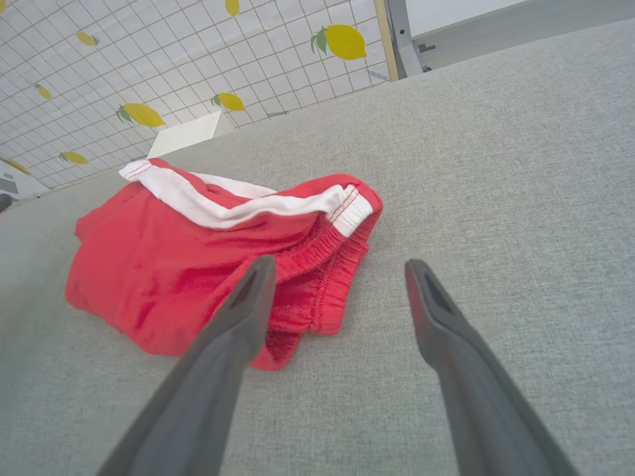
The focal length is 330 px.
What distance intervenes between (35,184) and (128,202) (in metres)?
1.20

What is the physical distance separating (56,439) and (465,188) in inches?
13.25

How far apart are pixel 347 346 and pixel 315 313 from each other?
2.9cm

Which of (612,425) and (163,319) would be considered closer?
(612,425)

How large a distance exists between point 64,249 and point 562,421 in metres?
0.45

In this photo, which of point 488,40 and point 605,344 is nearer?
point 605,344

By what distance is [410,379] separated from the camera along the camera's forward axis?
0.17 meters

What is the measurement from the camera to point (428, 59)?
0.87 meters

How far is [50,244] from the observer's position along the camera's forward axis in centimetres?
38.7

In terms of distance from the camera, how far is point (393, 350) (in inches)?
7.08

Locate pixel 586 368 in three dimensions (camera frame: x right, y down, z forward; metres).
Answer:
(0.124, 0.060, 0.145)

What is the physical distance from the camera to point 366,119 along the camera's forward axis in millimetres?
309

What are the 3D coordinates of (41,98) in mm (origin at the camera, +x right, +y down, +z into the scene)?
(-735, -373, 880)

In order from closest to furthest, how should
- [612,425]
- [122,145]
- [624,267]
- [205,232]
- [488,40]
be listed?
[612,425], [624,267], [205,232], [488,40], [122,145]

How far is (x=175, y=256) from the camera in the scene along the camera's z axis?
240 mm

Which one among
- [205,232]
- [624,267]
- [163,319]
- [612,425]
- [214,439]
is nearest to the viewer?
[214,439]

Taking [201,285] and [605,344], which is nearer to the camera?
[605,344]

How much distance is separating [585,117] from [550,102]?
29mm

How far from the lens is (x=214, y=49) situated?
757 millimetres

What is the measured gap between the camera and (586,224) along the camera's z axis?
178mm

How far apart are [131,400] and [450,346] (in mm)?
233

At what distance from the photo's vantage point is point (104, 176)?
45.3 cm

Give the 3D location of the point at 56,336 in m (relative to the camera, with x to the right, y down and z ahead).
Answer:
(-0.225, 0.085, 0.288)
